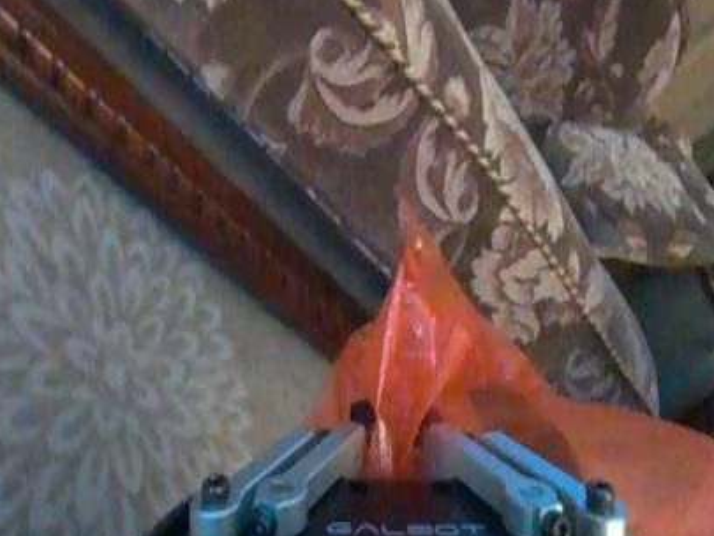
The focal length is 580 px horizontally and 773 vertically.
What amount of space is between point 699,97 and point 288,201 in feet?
8.71

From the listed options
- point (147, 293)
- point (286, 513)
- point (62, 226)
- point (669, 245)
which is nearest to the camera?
point (286, 513)

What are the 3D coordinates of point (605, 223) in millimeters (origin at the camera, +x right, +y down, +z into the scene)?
(524, -72, 1203)

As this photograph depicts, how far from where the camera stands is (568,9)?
1329mm

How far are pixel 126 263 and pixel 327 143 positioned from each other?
0.34m

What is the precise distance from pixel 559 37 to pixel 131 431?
1.14 m

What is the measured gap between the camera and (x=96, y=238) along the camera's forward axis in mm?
763

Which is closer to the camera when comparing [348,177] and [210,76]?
[210,76]

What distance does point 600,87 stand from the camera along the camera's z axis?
1.45m

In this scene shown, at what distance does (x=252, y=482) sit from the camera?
0.476 feet

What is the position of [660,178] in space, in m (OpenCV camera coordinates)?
(0.695, -0.154, 1.301)

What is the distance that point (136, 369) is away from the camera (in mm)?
740

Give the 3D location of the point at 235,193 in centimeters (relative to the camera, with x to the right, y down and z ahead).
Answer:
(-16.7, -7.8, 78.5)

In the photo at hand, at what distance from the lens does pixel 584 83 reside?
1430 millimetres

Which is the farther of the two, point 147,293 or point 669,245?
point 669,245

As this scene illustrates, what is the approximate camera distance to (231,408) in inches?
33.56

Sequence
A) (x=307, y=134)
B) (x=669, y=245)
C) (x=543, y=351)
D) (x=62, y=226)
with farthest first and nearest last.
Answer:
(x=669, y=245) → (x=543, y=351) → (x=62, y=226) → (x=307, y=134)

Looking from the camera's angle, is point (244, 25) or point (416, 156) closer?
point (244, 25)

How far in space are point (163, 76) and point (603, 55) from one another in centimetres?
115.8

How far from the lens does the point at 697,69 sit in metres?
2.62

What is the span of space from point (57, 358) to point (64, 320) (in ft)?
0.13

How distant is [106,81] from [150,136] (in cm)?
7.1

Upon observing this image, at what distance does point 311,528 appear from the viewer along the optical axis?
0.14 meters
